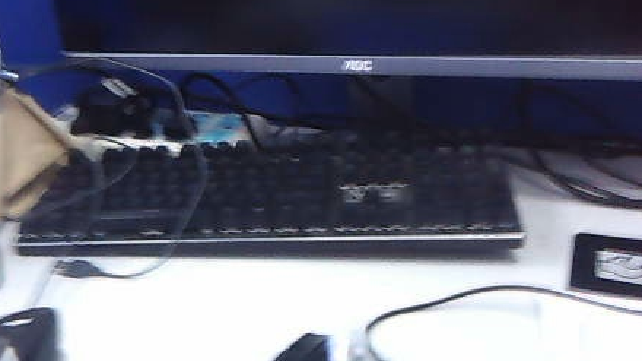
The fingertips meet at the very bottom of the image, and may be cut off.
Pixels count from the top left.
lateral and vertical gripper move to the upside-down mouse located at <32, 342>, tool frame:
5 inches left, 11 inches down
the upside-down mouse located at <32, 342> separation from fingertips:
15 inches
